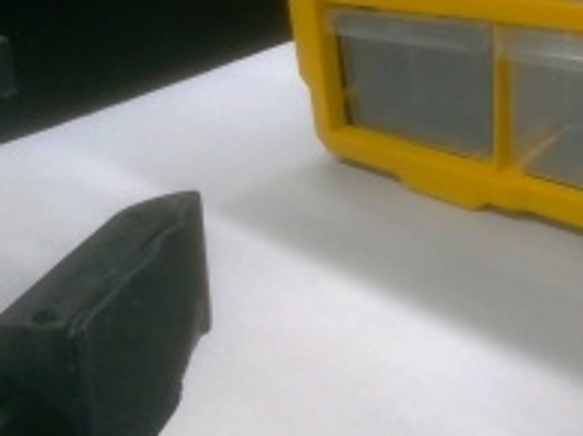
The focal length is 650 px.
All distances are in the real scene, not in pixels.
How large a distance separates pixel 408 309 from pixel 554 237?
9.3 centimetres

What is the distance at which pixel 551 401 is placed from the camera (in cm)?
23.7

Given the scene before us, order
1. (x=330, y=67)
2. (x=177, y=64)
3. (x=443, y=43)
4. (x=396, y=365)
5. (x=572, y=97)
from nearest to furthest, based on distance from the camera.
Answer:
(x=396, y=365) → (x=572, y=97) → (x=443, y=43) → (x=330, y=67) → (x=177, y=64)

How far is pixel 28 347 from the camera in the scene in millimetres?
68

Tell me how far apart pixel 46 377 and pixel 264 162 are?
0.388 meters

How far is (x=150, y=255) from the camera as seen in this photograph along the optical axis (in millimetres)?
82

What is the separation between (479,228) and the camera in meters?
0.343

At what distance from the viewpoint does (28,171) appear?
1.626 feet

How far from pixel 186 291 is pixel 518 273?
247 mm

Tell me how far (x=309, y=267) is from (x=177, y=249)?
25.1 cm

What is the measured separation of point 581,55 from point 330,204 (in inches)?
6.74

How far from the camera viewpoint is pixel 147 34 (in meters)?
0.610

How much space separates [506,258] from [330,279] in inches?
3.51

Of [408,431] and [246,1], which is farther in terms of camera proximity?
[246,1]

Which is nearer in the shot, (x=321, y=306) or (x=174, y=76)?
(x=321, y=306)

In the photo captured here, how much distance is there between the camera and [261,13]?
0.676m

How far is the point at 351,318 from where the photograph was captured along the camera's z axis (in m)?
0.299

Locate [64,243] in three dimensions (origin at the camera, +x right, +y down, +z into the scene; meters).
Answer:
(-0.127, 0.014, 0.398)

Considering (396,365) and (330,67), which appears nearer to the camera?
(396,365)

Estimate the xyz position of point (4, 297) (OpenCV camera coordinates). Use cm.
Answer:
(-14.3, 4.0, 35.9)

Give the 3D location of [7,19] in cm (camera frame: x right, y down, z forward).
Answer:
(-21.8, -15.6, 53.6)

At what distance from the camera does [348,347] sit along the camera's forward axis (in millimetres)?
282

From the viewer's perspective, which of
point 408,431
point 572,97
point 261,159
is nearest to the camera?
point 408,431
